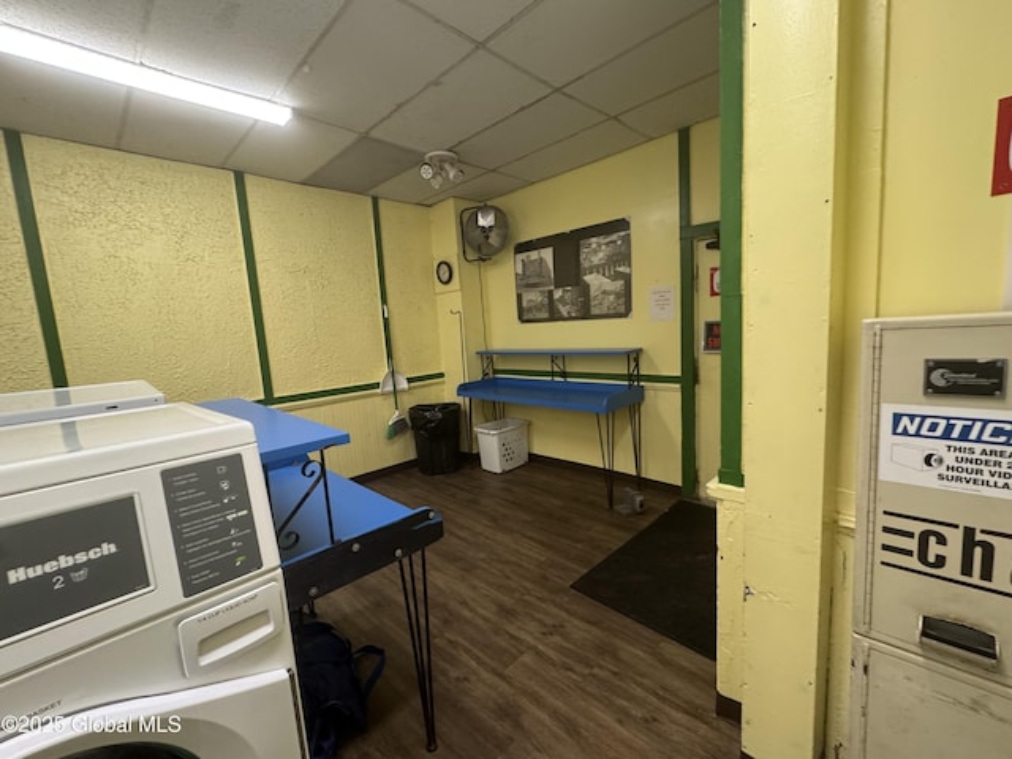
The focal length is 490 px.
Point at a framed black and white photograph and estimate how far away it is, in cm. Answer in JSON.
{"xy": [576, 274], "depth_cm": 358.8}
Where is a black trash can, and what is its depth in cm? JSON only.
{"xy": [437, 437], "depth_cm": 385.7}
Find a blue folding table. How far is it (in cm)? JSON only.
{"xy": [340, 525], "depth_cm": 161.9}
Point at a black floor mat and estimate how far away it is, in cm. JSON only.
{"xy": [664, 577], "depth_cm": 239.6}
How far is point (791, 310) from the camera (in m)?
1.427
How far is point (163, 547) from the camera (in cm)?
110.9
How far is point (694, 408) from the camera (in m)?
3.106
